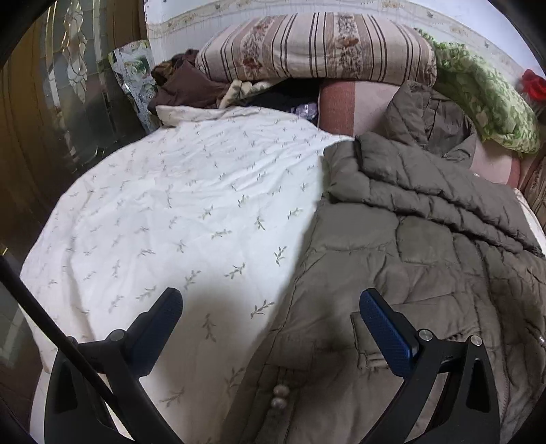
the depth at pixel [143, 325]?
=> 0.068 meters
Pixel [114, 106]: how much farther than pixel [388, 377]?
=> 0.522 meters
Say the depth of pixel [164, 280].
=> 0.205 meters
